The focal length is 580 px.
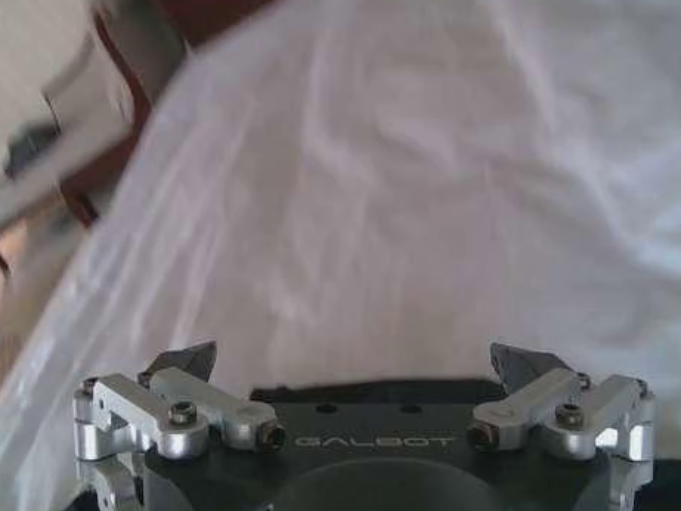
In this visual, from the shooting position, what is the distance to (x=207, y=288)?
0.602 meters

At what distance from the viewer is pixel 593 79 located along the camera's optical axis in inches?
18.18

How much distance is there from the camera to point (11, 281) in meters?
3.316

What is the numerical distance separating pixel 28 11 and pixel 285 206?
10.764ft

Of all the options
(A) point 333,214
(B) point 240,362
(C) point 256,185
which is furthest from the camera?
(C) point 256,185

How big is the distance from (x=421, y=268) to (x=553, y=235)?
9.9cm

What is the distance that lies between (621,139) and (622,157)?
1.8cm

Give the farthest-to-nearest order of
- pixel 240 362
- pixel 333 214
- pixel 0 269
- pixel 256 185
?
pixel 0 269
pixel 256 185
pixel 333 214
pixel 240 362

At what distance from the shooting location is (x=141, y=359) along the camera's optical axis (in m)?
0.584

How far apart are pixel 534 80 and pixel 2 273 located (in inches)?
148.44

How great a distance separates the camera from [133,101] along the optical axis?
2713 millimetres

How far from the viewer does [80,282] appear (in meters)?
0.866

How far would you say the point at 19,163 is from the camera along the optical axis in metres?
3.399

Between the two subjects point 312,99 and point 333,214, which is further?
point 312,99

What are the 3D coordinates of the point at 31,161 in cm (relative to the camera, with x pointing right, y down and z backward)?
(-184.0, -56.1, -336.4)

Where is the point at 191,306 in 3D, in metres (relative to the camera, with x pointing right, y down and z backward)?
(-0.154, 0.052, -0.599)

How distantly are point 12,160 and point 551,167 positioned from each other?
3.705 m

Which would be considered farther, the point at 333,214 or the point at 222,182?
the point at 222,182

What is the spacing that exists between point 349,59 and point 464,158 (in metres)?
0.371

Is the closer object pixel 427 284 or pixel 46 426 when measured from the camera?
pixel 427 284

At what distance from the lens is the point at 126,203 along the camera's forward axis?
39.77 inches

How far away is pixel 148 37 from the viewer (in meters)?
2.750

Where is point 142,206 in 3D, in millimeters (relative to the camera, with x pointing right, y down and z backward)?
(-320, -81, -925)
